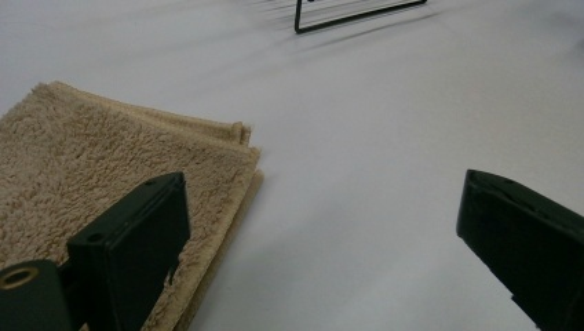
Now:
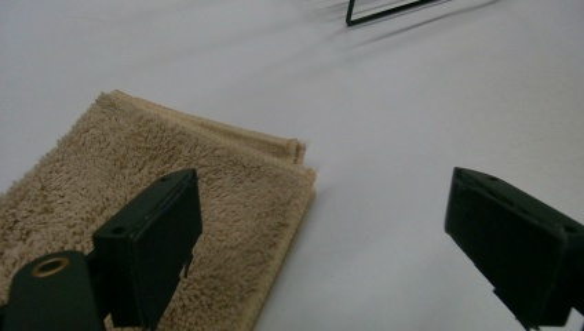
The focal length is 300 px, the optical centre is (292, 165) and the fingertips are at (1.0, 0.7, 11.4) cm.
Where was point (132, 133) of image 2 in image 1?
[71, 120]
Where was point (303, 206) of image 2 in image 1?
[247, 183]
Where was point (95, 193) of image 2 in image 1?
[25, 180]
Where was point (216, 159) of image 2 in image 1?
[161, 144]
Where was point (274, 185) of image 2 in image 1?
[218, 165]
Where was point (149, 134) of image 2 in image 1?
[89, 121]
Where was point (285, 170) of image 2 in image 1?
[230, 150]
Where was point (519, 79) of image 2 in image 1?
[453, 77]
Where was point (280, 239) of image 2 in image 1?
[223, 214]
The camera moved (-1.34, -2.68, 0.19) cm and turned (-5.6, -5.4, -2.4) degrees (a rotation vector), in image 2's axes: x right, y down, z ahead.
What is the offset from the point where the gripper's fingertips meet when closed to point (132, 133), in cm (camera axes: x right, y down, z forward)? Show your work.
In image 1: (71, 120)
Lens distortion: small
Corrected for the turn = (71, 120) rotated by (5.6, 5.4, 2.4) degrees = (111, 85)
Disparity in y = 85 − 133 = -48 px
Pixels from centre = 85 − 165 = -80 px
Depth = (focal length × move down − pixels from centre × move ahead) / disparity = (300 × (-2.68) − (-80) × 0.19) / (-48) = (-804 − (-15.2)) / (-48) = -788.8 / (-48) = 16.4 cm
Right of the camera = (x − centre x) × depth / focal length = (132 − 292) × 16.4 / 300 = -8.7 cm
Down from the camera = (y − centre y) × depth / focal length = (133 − 165) × 16.4 / 300 = -1.7 cm
From the fingertips = (right, down, depth) − fingertips = (-8.7, -1.7, 16.4) − (1.0, 0.7, 11.4) = (-9.7, -2.4, 5.0) cm
Is that point where the fingertips would close? no
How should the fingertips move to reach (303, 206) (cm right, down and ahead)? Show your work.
In image 1: (247, 183)
Lens distortion: small
Corrected for the turn = (247, 183) rotated by (5.6, 5.4, 2.4) degrees = (276, 152)
Disparity in y = 152 − 206 = -54 px
Pixels from centre = 152 − 165 = -13 px
Depth = (focal length × move down − pixels from centre × move ahead) / disparity = (300 × (-2.68) − (-13) × 0.19) / (-54) = (-804 − (-2.47)) / (-54) = -801.53 / (-54) = 14.8 cm
Right of the camera = (x − centre x) × depth / focal length = (303 − 292) × 14.8 / 300 = 0.5 cm
Down from the camera = (y − centre y) × depth / focal length = (206 − 165) × 14.8 / 300 = 2.0 cm
From the fingertips = (right, down, depth) − fingertips = (0.5, 2.0, 14.8) − (1.0, 0.7, 11.4) = (-0.5, 1.3, 3.4) cm
Is that point where the fingertips would close? no
